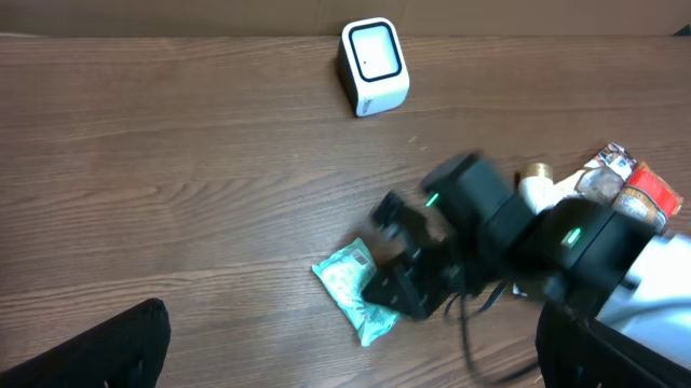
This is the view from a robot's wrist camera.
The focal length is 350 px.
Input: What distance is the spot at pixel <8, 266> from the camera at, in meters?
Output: 0.430 m.
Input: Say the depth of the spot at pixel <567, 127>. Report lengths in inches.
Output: 25.7 in.
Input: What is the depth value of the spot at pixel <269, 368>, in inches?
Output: 17.5 in.
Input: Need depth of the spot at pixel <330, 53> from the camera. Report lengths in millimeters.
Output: 608 mm.
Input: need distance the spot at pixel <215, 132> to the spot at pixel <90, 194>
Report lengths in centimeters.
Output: 18.6 cm.
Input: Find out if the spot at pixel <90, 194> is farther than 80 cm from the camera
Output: No.
